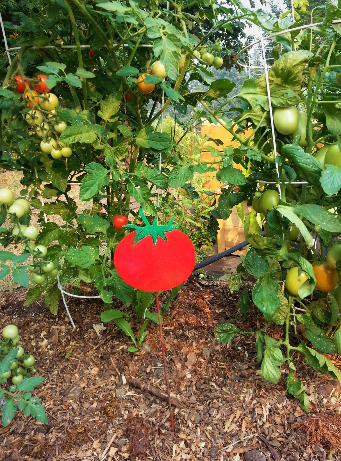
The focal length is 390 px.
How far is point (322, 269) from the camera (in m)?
0.754
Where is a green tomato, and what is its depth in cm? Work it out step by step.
Pixel: (301, 128)
Endpoints: (301, 146), (302, 110)
Apparent size = √((302 - 301)² + (146 - 110)²) = 36 px
Real size ≈ 6.9 cm
Depth = focal length · real size / apparent size = 390 · 6.9 / 36 = 74.8 cm
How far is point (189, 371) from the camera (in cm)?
88.9
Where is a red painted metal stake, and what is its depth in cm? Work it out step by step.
Pixel: (165, 360)
Endpoints: (156, 292), (173, 431)
Apparent size = √((173 - 156)² + (431 - 292)²) = 140 px
Real size ≈ 26.7 cm
Depth = focal length · real size / apparent size = 390 · 26.7 / 140 = 74.4 cm
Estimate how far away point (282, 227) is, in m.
0.740
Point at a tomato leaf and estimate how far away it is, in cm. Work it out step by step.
Pixel: (266, 294)
Endpoints: (266, 272), (267, 319)
Apparent size = √((267 - 266)² + (319 - 272)²) = 47 px
Real size ≈ 8.8 cm
Depth = focal length · real size / apparent size = 390 · 8.8 / 47 = 73.0 cm
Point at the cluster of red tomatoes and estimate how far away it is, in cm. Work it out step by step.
Pixel: (43, 116)
Endpoints: (21, 75), (61, 158)
Apparent size = √((61 - 21)² + (158 - 75)²) = 92 px
Real size ≈ 16.8 cm
Depth = focal length · real size / apparent size = 390 · 16.8 / 92 = 71.2 cm
